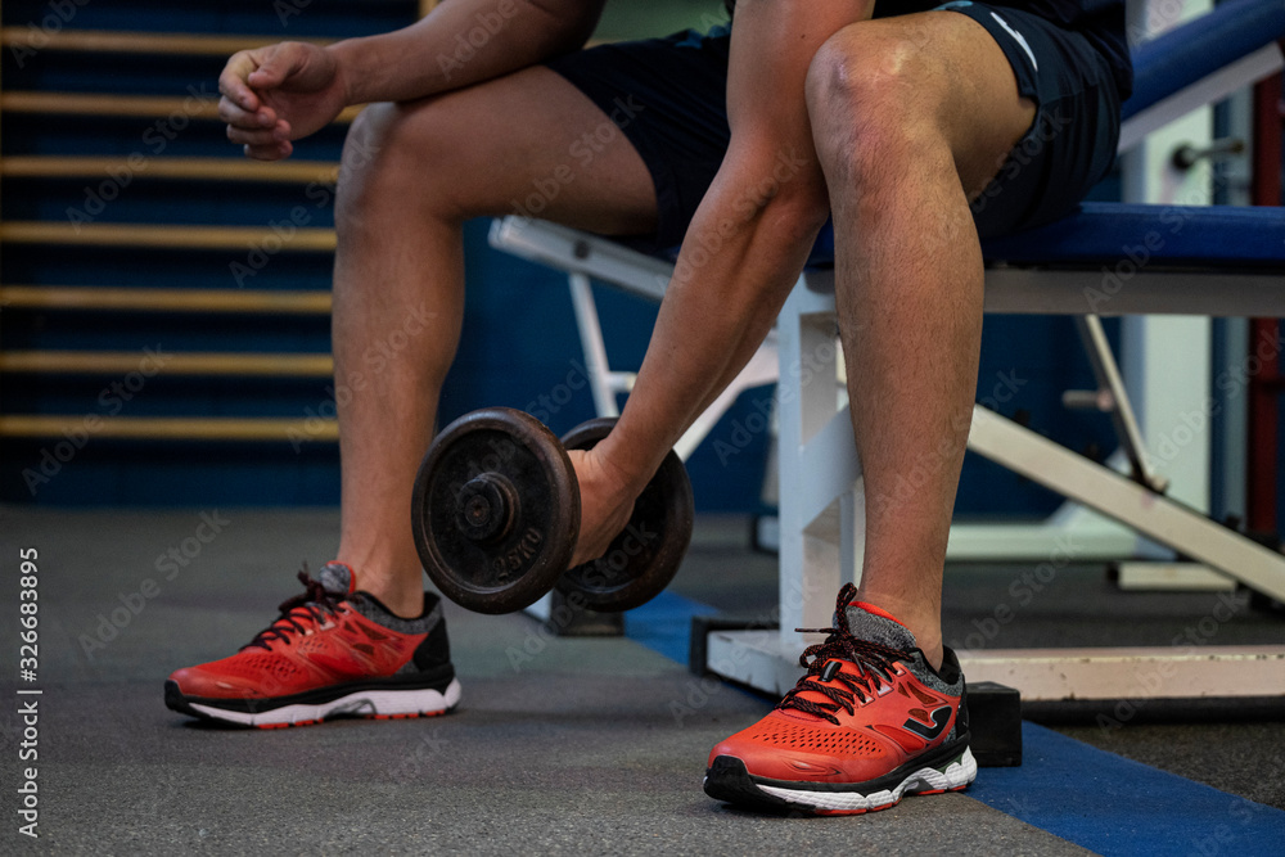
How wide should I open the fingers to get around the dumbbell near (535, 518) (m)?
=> roughly 0.16 m
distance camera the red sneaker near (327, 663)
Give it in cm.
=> roughly 174 cm
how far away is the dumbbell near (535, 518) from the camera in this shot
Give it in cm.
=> roughly 159 cm
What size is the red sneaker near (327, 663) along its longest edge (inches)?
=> roughly 11 in
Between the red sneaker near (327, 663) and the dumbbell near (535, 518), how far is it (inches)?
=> roughly 12 in
